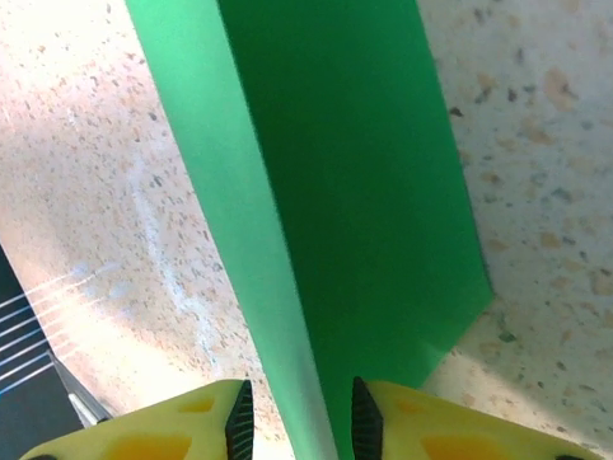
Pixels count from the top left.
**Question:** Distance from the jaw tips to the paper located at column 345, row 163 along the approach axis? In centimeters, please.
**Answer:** 0.8 cm

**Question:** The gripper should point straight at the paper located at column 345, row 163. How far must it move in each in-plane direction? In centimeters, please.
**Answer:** 0.7 cm to the right / 4.5 cm up

